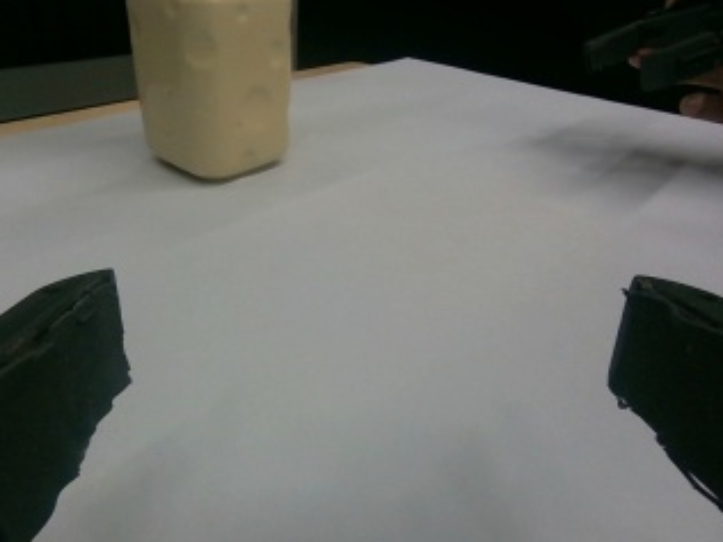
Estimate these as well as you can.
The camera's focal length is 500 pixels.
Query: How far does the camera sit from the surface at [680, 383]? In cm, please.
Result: 8.0 cm
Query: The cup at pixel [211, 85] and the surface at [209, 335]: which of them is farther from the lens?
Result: The cup at pixel [211, 85]
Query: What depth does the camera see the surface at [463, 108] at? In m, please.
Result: 0.535 m
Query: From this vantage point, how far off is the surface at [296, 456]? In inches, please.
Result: 6.4 in
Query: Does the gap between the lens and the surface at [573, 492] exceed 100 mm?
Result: Yes
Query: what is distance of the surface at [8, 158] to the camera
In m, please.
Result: 0.337 m
